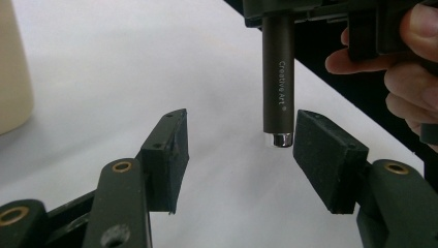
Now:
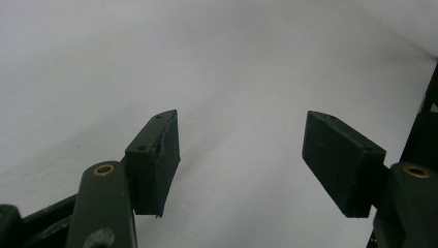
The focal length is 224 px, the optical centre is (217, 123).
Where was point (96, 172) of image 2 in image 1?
on the gripper
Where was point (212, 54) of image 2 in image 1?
out of view
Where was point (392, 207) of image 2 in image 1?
on the gripper
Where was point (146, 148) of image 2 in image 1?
on the gripper
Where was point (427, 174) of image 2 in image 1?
on the gripper
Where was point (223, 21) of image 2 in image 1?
out of view
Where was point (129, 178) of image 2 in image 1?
on the gripper
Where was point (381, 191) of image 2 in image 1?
on the gripper
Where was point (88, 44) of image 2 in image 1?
out of view
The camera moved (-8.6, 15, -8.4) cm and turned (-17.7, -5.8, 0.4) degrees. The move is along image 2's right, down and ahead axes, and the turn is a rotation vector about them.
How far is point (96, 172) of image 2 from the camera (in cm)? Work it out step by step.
Same point in image 1: it moves with the camera, so can't triangulate
Depth ≈ 7.1 cm
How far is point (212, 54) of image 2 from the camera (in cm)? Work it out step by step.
Same point in image 1: out of view, so can't triangulate
Depth ≈ 18.4 cm
